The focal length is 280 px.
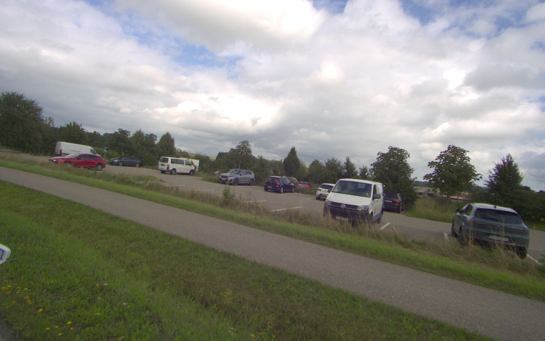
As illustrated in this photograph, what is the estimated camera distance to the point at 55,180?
14.2 meters

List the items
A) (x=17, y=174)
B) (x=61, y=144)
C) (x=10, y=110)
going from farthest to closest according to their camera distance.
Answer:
(x=61, y=144)
(x=10, y=110)
(x=17, y=174)

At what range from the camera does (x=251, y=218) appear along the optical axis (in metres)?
9.87

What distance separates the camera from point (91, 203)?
31.4 ft

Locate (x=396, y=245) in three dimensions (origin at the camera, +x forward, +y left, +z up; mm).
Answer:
(9199, -4020, -2142)

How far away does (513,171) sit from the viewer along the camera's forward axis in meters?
27.5

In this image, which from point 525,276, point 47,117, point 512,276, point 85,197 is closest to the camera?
point 512,276

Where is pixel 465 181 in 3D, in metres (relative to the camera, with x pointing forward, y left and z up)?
(21.03, -14.44, -0.21)

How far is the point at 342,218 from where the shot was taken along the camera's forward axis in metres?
10.9

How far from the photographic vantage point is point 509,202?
2654cm

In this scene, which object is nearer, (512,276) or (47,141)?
(512,276)

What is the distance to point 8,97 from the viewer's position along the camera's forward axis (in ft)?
127

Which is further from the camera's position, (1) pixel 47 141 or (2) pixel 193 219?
(1) pixel 47 141

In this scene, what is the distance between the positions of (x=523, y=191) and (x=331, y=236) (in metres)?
27.6

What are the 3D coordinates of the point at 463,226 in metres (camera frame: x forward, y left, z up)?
(10.37, -7.01, -1.73)

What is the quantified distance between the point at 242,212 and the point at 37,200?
7034 millimetres

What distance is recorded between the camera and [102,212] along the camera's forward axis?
8.27 m

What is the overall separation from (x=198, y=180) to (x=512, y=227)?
25.8m

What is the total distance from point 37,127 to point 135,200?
41.9 meters

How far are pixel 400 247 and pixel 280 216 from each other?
15.9 ft

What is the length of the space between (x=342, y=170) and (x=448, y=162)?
35.2 metres

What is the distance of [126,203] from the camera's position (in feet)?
33.6
